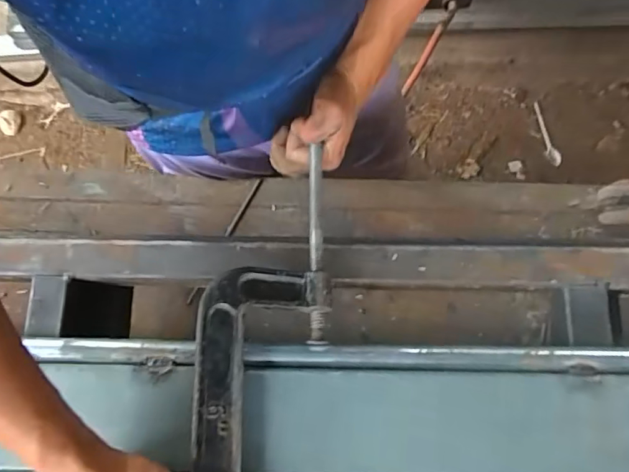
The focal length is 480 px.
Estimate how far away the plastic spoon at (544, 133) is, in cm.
145.0
